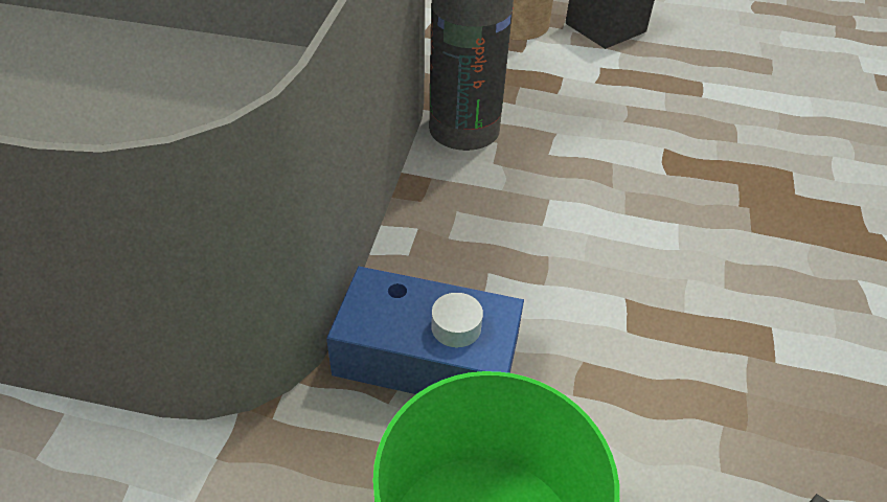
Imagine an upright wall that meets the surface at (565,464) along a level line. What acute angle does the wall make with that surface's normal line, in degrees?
89 degrees.

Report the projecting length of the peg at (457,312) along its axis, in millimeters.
10 millimeters.

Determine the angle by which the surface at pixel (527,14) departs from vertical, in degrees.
0 degrees.

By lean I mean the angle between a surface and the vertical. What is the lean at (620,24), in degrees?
0 degrees.

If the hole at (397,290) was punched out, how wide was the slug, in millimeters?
8 millimeters.

